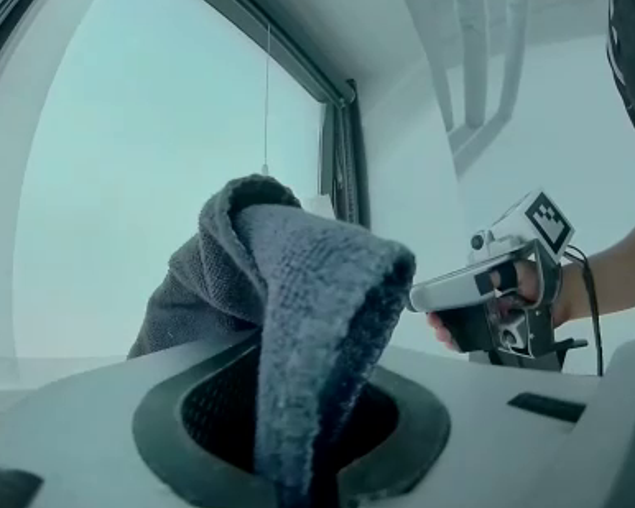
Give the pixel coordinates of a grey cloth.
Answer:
[305, 265]

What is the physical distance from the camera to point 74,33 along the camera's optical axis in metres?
0.166

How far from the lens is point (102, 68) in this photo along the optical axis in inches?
8.77

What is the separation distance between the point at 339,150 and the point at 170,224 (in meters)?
0.576

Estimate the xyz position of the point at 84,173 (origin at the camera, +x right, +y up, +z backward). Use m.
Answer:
(-0.316, 0.098, -0.239)

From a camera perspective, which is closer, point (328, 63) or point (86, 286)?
point (86, 286)

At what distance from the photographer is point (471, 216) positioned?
628 mm

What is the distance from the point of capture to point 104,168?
26.2 cm

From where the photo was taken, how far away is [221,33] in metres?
0.403

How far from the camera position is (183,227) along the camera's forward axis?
0.391 meters

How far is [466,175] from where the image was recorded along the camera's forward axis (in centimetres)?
63.4

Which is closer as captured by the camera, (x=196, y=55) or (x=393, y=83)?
(x=196, y=55)

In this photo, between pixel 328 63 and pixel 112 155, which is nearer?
pixel 112 155

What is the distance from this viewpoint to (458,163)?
64.5 centimetres

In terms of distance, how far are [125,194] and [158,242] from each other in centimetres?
9.3

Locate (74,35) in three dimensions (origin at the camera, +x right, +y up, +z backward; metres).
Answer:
(-0.350, 0.307, -0.167)

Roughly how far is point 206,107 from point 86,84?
0.233m

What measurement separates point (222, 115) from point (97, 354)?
491 millimetres
